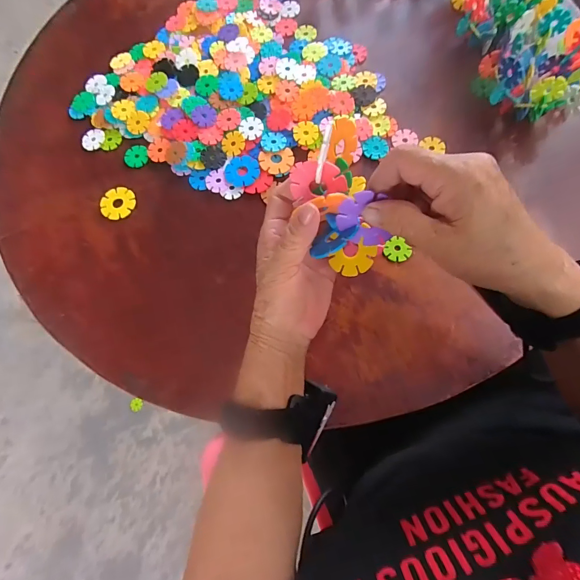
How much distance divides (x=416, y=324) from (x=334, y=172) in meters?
0.192

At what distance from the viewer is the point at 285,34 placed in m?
0.487

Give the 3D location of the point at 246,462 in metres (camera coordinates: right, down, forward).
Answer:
(-0.032, 0.126, 0.256)

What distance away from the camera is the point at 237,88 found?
0.454 m

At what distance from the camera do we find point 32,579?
0.778 meters

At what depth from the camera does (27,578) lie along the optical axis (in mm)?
778

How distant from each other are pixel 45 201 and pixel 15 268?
0.091 meters

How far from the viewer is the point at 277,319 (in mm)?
262

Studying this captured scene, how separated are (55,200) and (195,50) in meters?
0.273

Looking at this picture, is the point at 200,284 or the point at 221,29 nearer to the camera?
the point at 200,284

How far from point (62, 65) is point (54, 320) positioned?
0.368 meters

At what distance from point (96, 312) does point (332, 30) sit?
50.1cm

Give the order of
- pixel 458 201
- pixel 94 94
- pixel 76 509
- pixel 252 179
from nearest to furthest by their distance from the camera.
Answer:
pixel 458 201 < pixel 252 179 < pixel 94 94 < pixel 76 509

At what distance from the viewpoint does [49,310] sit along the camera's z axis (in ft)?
1.292

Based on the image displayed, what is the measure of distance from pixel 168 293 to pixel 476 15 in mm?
479

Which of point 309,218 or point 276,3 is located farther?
point 276,3

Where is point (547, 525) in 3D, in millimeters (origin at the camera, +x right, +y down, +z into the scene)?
(135, 124, 185)

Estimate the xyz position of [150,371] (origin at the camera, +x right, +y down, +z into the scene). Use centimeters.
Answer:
(-14.8, 8.7, 37.1)

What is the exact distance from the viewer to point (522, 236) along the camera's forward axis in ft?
0.650

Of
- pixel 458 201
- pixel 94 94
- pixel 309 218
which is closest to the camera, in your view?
pixel 458 201

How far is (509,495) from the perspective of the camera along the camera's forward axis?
0.214m

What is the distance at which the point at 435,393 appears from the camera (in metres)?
0.349

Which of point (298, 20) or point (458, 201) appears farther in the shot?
point (298, 20)
